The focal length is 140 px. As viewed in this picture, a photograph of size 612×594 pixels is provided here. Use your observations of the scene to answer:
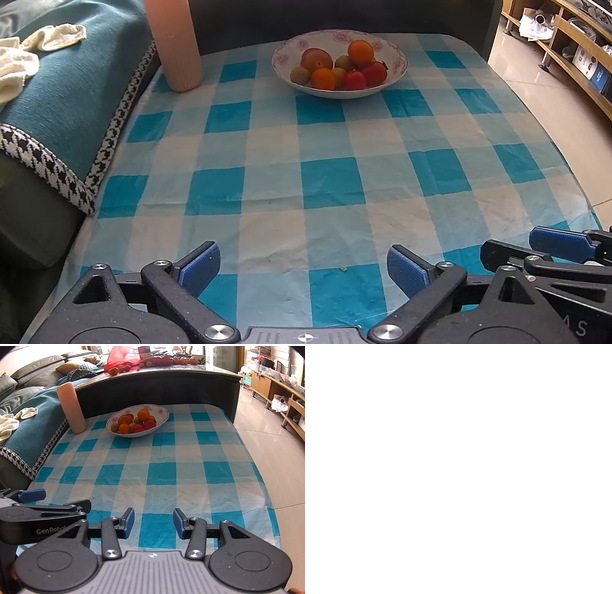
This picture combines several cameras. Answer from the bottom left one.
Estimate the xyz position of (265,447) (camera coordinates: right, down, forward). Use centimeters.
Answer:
(75.5, -20.7, 72.2)

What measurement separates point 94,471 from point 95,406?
1.049 feet

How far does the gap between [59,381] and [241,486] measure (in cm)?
118.9

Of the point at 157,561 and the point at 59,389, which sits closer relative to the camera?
the point at 157,561

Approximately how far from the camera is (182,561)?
0.05 m

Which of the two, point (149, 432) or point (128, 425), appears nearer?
point (149, 432)

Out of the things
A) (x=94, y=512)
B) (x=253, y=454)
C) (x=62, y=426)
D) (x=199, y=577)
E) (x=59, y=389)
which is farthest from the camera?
(x=253, y=454)

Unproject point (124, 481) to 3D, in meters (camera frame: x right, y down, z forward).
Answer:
(-0.058, 0.007, 0.279)

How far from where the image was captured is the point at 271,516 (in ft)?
0.59

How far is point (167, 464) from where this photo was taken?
0.29 meters

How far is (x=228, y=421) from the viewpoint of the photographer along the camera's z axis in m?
0.37

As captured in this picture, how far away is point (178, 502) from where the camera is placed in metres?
0.24

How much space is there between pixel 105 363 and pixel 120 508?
1.89m

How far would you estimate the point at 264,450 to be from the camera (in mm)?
713

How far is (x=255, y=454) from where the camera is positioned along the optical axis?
0.70 meters

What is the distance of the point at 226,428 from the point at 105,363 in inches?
70.88

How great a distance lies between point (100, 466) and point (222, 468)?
0.27 metres

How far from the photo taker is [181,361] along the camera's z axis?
52.1cm

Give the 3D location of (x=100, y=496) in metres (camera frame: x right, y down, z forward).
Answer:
(-0.104, 0.035, 0.263)

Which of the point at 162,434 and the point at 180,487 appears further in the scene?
the point at 162,434

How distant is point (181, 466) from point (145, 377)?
1.062 feet

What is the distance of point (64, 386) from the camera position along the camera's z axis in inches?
11.88

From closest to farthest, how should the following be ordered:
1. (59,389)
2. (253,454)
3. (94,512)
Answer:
(94,512) → (59,389) → (253,454)
